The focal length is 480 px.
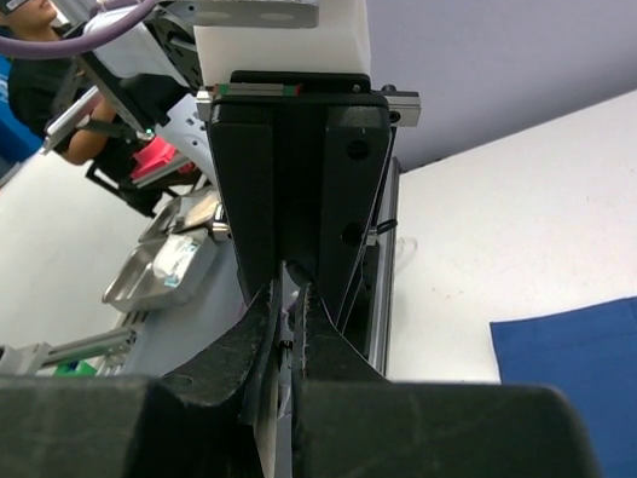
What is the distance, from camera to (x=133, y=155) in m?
1.454

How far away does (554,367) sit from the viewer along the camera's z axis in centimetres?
44.7

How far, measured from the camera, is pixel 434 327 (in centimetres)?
55.0

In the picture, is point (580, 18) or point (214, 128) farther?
point (580, 18)

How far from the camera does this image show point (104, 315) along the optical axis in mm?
1749

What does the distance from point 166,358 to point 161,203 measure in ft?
2.931

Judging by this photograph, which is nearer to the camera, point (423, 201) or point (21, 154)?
point (423, 201)

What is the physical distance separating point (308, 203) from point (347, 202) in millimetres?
16

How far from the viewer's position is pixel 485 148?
0.718 m

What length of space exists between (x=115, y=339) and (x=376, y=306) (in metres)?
0.530

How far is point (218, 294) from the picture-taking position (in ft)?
2.713

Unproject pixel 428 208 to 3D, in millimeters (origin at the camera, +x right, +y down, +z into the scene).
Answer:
(159, -44, 693)

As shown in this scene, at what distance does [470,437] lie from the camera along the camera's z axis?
0.031 m

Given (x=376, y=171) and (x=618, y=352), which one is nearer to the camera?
(x=376, y=171)

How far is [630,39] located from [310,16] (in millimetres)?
689

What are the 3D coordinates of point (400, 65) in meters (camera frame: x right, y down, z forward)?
(0.124, -0.260, 0.712)

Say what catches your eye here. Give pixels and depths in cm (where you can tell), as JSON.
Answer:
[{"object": "steel tray", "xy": [144, 284], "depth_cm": 88.5}, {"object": "thin steel blade", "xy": [271, 438]}, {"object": "white-green packet", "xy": [173, 261], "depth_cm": 86.7}]

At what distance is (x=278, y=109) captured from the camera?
15.7 centimetres
